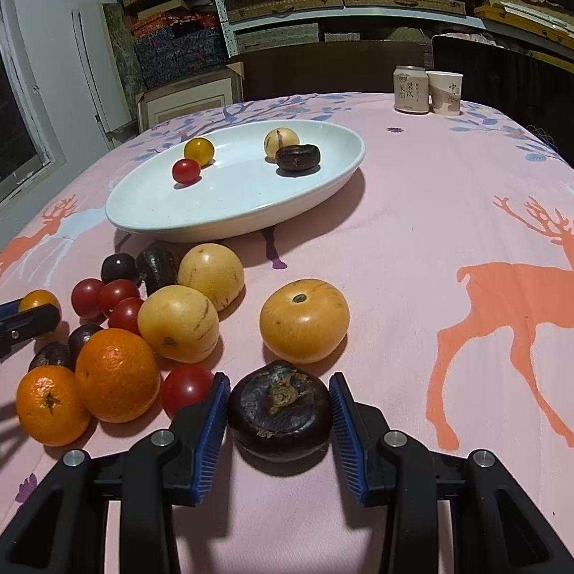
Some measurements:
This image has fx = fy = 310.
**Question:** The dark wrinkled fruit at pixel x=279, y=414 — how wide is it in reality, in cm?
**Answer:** roughly 3.9cm

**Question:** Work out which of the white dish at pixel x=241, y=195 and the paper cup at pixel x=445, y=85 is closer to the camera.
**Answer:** The closer one is the white dish.

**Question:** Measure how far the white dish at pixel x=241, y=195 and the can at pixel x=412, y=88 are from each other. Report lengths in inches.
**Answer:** I'd say 15.9in.

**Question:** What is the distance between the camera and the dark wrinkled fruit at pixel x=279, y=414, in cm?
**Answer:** Close to 10.4cm.

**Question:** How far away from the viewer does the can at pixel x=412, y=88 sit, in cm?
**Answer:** The camera is 39.6cm from the can at pixel x=412, y=88.

